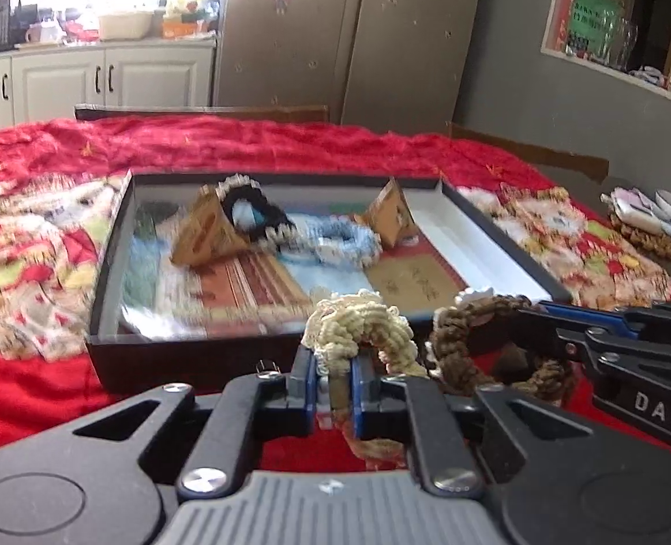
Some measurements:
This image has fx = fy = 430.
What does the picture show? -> A gripper holds a cream braided loop over a table with a red patterned cloth, where a dark-rimmed tray holds more loops and two brown pointed objects, with cabinets behind.
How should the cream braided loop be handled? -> Grip it gently, since it looks soft and could snag or stretch.
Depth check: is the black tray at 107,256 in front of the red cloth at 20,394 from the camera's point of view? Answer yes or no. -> no
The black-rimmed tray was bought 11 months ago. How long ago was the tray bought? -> The tray was bought 11 months ago.
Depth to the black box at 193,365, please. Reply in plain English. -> Roughly 20.9 centimetres from the viewpoint.
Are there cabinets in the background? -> Yes, white ones.
